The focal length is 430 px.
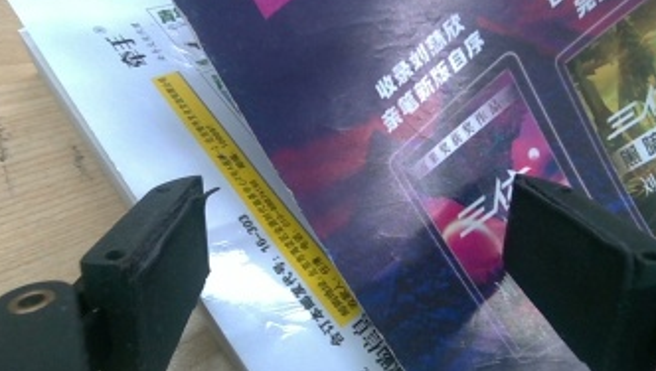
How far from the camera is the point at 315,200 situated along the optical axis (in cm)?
9.3

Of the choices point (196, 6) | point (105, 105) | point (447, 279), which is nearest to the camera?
point (196, 6)

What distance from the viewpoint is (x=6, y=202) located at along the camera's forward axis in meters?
0.127

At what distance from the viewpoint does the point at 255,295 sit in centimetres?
10.7

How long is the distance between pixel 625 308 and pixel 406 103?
2.09 inches

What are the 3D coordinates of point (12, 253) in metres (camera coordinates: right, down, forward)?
(-0.091, 0.020, 0.120)

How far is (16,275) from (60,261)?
1.1cm

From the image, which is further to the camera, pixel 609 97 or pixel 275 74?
pixel 609 97

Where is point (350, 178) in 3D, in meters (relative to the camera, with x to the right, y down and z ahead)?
(0.005, -0.002, 0.093)

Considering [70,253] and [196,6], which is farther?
[70,253]

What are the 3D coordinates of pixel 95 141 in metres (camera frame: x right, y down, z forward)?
(-0.068, -0.013, 0.123)

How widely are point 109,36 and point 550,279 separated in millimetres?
149

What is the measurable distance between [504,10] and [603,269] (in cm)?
6.5

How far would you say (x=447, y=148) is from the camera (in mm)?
95

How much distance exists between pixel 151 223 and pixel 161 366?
0.022 meters

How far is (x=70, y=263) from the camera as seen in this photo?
121 mm

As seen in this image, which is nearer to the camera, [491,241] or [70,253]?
[491,241]

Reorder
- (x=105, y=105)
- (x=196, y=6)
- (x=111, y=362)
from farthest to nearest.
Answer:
(x=105, y=105) > (x=196, y=6) > (x=111, y=362)

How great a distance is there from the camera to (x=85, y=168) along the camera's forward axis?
138mm

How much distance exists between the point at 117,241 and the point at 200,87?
8.7 centimetres

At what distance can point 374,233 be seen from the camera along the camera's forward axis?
95mm

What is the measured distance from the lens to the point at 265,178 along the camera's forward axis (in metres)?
0.126

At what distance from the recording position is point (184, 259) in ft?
0.254
